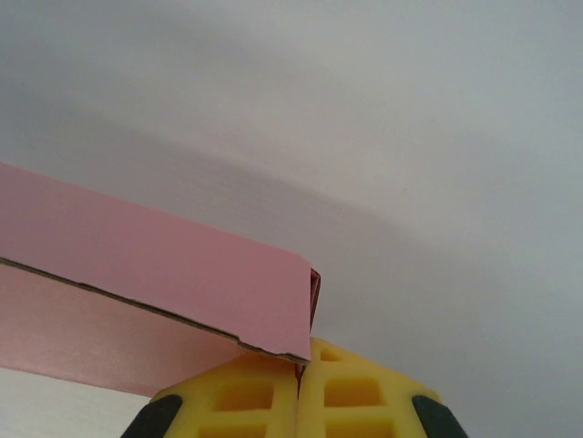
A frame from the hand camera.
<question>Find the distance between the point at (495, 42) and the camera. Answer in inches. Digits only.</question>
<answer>12</answer>
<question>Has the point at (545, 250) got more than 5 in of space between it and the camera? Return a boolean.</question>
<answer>true</answer>
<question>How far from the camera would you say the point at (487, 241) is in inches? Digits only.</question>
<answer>9</answer>
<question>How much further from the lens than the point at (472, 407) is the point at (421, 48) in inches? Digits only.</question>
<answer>3</answer>
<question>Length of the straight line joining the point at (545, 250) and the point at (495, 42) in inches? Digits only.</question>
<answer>7</answer>
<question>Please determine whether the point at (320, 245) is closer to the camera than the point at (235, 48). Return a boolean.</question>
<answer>true</answer>
